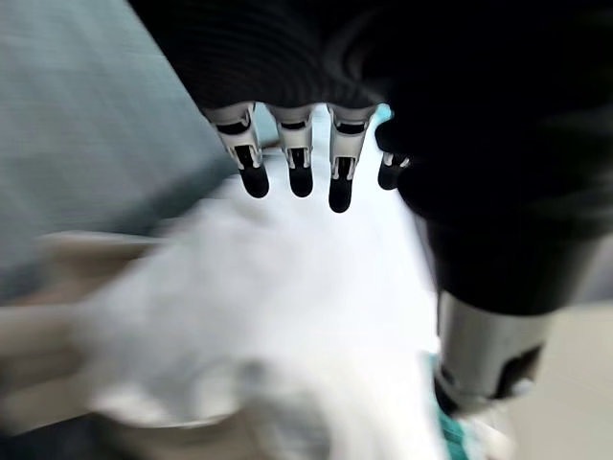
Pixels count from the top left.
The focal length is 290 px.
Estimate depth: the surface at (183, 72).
7.6 cm

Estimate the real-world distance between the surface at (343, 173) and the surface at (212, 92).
9.6 cm

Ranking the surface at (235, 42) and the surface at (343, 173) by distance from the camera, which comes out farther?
the surface at (343, 173)

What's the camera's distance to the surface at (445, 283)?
7.4 cm

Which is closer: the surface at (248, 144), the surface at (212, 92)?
the surface at (212, 92)

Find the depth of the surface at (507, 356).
7.0 cm

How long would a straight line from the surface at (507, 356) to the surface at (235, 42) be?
9.6 cm

